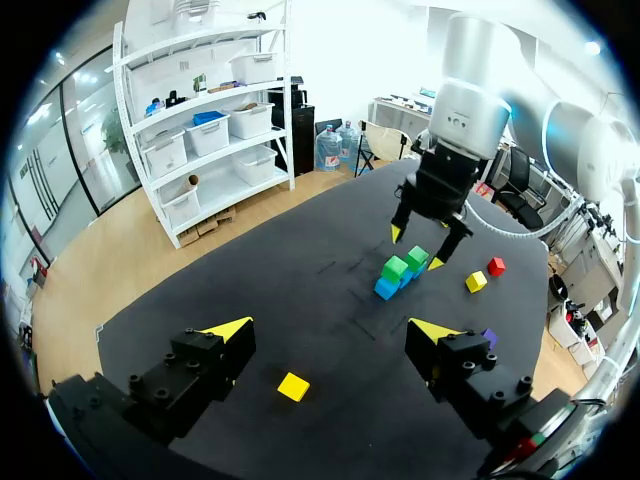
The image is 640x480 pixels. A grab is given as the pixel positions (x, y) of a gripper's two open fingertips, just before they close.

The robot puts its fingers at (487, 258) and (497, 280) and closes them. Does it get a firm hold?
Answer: Yes

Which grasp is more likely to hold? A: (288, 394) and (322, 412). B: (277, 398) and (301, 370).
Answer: B

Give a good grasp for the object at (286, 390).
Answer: [[278, 378], [312, 396]]

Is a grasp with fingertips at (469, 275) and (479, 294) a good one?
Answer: Yes

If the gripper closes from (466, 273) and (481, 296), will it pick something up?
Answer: Yes

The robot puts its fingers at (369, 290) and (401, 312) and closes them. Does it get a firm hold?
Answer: No

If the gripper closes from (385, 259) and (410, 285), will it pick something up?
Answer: Yes

